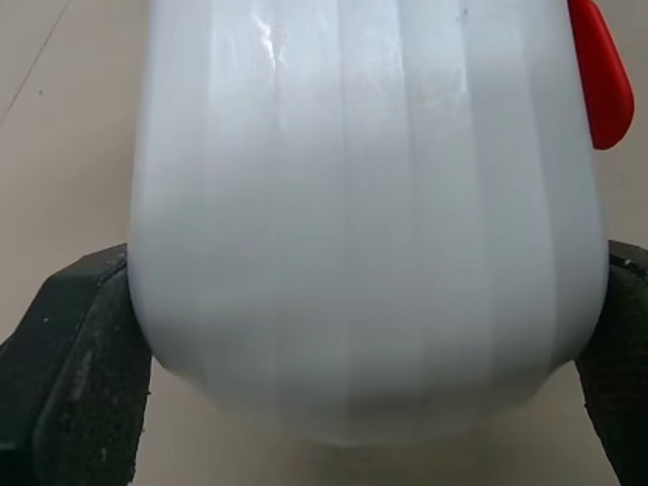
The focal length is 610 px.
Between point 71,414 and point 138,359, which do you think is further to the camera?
point 138,359

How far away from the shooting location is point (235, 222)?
0.072 meters

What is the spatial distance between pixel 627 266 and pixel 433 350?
0.029 metres

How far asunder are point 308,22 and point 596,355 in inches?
2.36

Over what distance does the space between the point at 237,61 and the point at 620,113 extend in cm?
6.0

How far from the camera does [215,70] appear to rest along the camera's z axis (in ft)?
0.251

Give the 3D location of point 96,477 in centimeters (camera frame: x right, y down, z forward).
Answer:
(-2.6, 2.6, 6.9)

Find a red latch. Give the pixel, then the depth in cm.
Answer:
(599, 61), 9.2 cm

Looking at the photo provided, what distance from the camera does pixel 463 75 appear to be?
75mm

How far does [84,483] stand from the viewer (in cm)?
6.6

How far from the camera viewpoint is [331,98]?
2.93 inches

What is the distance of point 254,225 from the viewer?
0.071 m

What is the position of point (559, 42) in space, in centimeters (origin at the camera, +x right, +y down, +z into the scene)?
(3.2, -2.7, 8.0)

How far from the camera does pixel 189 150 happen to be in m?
0.074

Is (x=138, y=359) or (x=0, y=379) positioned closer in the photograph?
(x=0, y=379)

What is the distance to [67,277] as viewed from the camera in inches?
2.99
